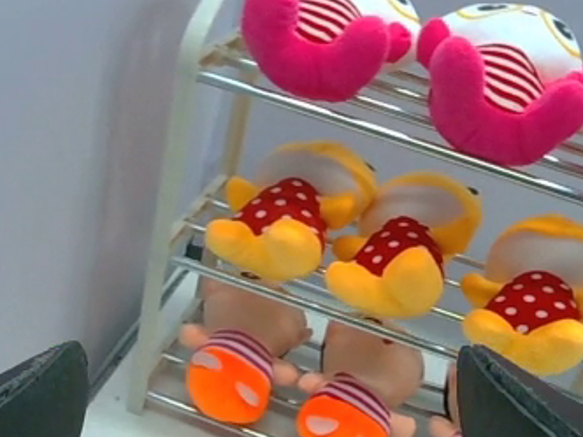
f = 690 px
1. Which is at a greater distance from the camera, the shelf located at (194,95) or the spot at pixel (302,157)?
The spot at pixel (302,157).
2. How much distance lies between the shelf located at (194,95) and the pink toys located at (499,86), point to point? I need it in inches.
~8.6in.
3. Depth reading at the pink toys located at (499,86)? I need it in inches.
~18.9in.
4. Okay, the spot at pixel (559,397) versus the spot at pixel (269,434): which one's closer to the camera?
The spot at pixel (559,397).
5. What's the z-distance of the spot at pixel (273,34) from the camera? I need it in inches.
~19.5in.
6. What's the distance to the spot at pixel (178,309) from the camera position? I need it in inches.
~31.9in.
